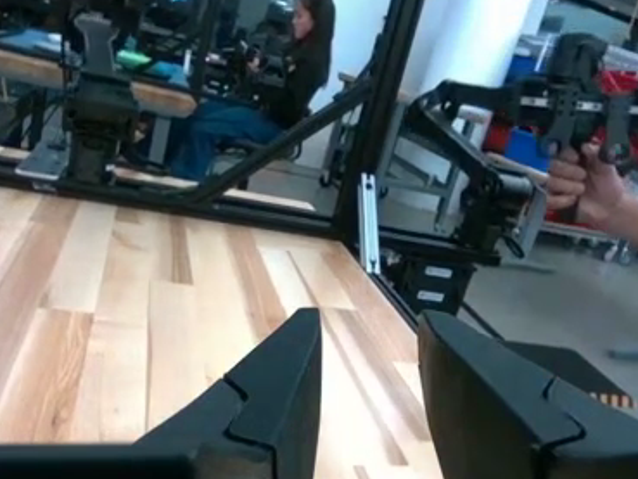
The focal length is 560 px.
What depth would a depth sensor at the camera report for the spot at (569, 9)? 4552 mm.
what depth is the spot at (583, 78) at 640 mm.
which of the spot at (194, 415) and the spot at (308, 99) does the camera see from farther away The spot at (308, 99).
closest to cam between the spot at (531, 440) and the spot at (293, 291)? The spot at (531, 440).
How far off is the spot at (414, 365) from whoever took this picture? 525 mm.
